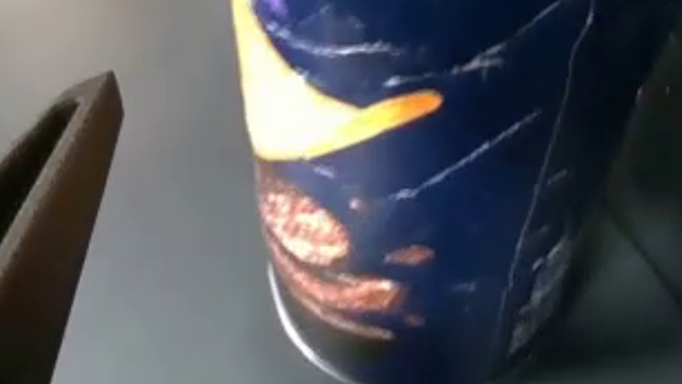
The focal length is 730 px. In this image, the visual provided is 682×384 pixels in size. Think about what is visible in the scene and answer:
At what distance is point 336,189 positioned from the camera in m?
0.09

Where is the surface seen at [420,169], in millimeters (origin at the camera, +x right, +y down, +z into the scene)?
(9, -3, 86)

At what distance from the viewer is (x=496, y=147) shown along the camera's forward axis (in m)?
0.08

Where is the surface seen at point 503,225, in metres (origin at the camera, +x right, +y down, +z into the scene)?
(0.022, 0.004, 0.098)

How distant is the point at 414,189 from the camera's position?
0.09 meters

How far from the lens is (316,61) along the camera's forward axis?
0.243 ft

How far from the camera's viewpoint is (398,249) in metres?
0.10

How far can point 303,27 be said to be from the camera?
71 mm

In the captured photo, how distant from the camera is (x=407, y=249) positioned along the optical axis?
0.10 metres

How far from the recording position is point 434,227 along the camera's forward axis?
97mm

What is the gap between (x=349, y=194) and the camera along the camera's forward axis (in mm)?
93
